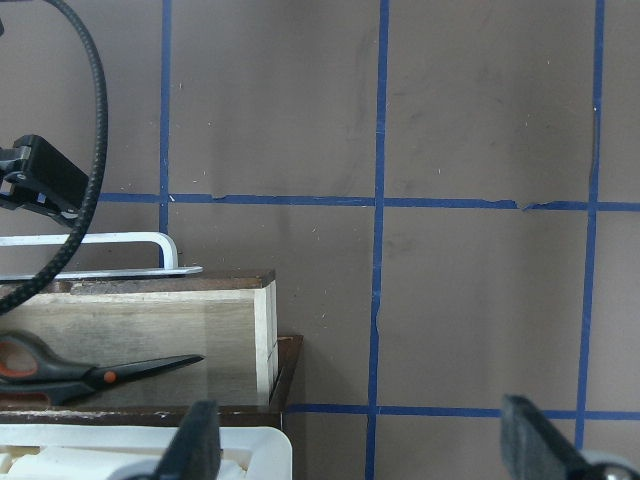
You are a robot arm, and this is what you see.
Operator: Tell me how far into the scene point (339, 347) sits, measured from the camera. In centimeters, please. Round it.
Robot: 53 centimeters
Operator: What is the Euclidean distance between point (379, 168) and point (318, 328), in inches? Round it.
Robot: 8 inches
